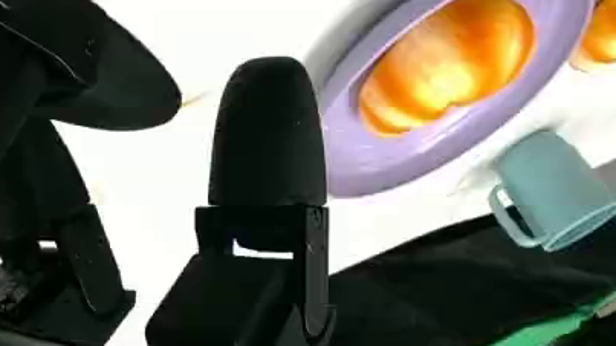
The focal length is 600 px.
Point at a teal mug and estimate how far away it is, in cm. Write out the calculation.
Pixel: (561, 199)
Opposite edges: (507, 151), (581, 238)
Span in pixels = √((581 − 507)² + (238 − 151)²) = 114 px
Actual span ≈ 10.8 cm
Distance = focal length × actual span ÷ span in pixels = 600 × 10.8 ÷ 114 = 56.8 cm
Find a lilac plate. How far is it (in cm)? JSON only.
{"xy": [367, 163], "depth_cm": 42.7}
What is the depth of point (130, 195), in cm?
35.8
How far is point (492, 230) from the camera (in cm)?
109.3
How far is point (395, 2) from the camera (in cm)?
30.8
